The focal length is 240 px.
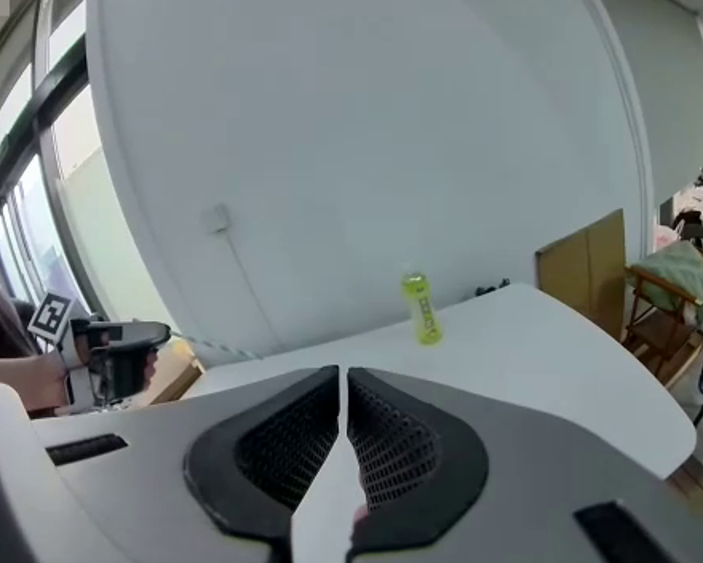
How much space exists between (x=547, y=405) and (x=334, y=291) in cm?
63.6

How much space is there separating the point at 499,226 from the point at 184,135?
3.644 feet

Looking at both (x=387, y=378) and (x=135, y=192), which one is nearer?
(x=387, y=378)

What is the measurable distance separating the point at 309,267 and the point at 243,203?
0.294 metres

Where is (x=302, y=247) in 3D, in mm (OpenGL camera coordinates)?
(-155, 107, -750)

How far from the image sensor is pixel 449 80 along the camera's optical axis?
1.889 ft

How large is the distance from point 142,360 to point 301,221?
56.3 cm

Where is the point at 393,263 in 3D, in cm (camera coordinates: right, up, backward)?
(13.8, 5.8, -77.9)

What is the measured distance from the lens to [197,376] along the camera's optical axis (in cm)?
81.2

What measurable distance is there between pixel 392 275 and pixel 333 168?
39.1 centimetres

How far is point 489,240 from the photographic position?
2.518ft

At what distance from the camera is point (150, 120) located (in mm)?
568

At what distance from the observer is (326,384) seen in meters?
0.101

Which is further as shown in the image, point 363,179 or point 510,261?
point 510,261

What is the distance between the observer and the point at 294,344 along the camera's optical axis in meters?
0.869

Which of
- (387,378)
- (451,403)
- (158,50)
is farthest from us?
(158,50)

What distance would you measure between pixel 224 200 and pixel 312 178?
0.969 feet

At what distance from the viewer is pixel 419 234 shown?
2.459 feet

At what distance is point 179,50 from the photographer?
0.485 meters

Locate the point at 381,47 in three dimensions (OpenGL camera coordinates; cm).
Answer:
(9.7, 70.6, -53.3)

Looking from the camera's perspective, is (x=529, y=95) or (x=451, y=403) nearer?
(x=451, y=403)

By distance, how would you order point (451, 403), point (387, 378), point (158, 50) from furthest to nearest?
point (158, 50) → point (387, 378) → point (451, 403)

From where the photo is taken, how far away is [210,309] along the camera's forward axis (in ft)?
2.649
